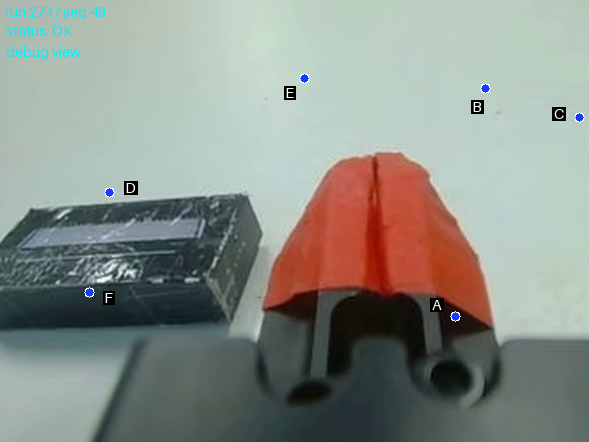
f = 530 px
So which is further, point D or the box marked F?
point D
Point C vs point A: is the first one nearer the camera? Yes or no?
no
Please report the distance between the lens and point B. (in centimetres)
33.6 cm
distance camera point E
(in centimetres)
39.3 cm
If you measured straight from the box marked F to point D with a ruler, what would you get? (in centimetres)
10.9 cm
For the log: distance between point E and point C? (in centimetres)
19.4 cm
